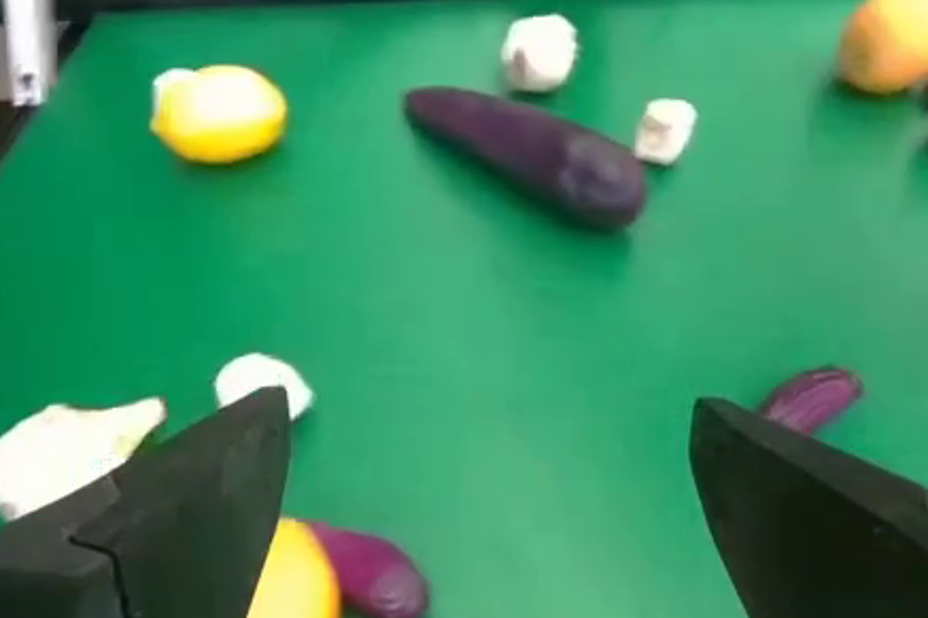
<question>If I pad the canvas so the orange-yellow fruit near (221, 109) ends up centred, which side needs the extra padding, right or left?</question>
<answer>left</answer>
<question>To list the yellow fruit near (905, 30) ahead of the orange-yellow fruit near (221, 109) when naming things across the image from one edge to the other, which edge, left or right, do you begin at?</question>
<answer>right</answer>
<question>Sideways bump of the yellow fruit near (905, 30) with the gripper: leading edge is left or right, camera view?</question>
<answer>right</answer>
